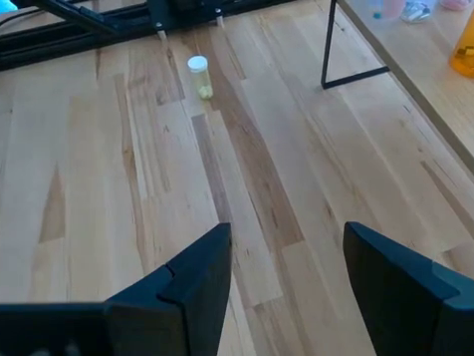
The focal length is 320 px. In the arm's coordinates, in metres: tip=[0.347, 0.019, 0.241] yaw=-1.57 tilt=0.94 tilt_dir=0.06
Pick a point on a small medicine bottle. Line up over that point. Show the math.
Small medicine bottle: pixel (197, 63)
Going straight down, the gripper lands at: (292, 338)
Error right in the image ≈ -0.115 m
Error up in the image ≈ 0.335 m
Image right, in the arm's axes = (cos(yaw), sin(yaw)) = (cos(-1.57), sin(-1.57)) = (0.001, -1.000)
Image up, in the arm's axes = (-sin(yaw), cos(yaw)) = (1.000, 0.001)
Move = error right × image right + error up × image up = -0.115 × (0.001, -1.000) + 0.335 × (1.000, 0.001) = (0.335, 0.115) m
New position = tip + move = (0.347, 0.019) + (0.335, 0.115) = (0.682, 0.134) m
Length of the move = √(0.335² + 0.115²) = 0.354 m
Lined up already (within 0.02 m)? 0.354 ≥ 0.02, so no
